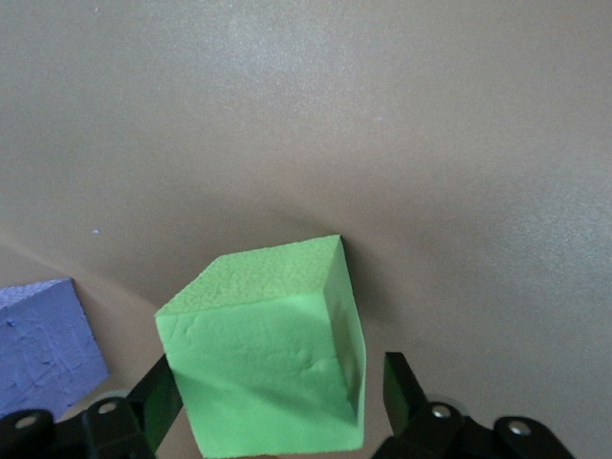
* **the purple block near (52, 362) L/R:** left
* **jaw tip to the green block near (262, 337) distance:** 2 in
